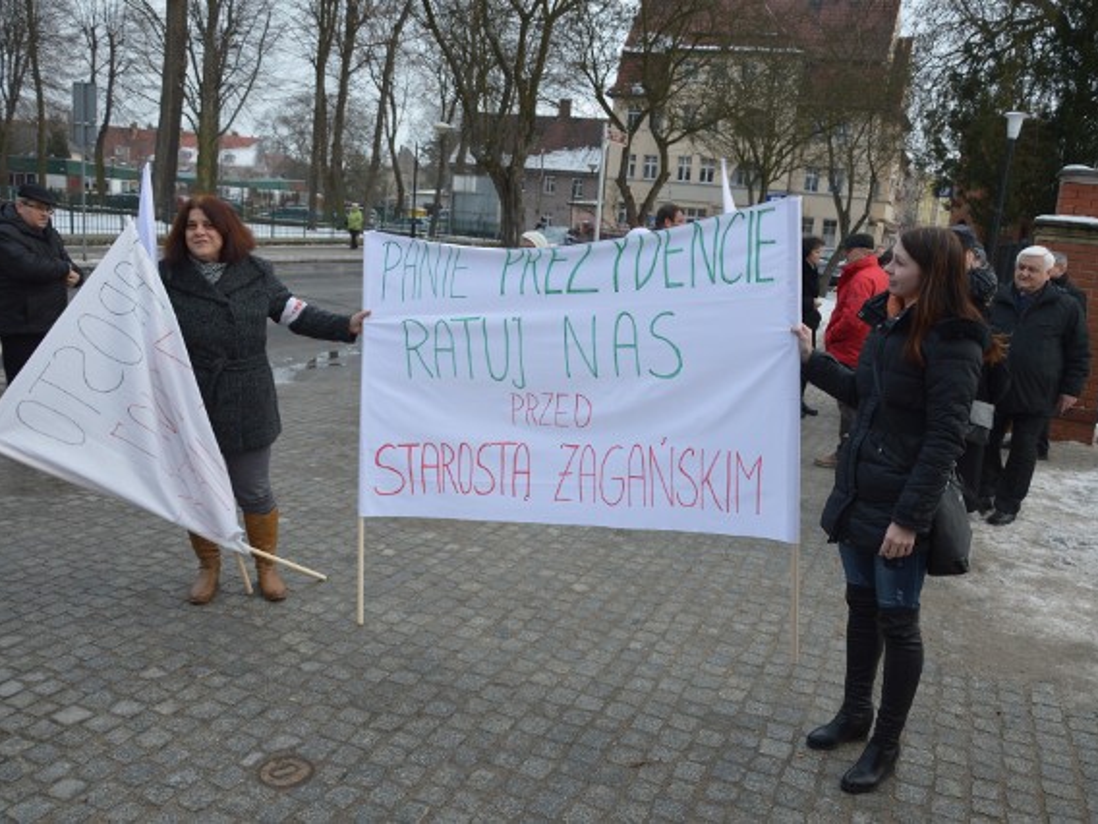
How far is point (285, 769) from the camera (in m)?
3.148
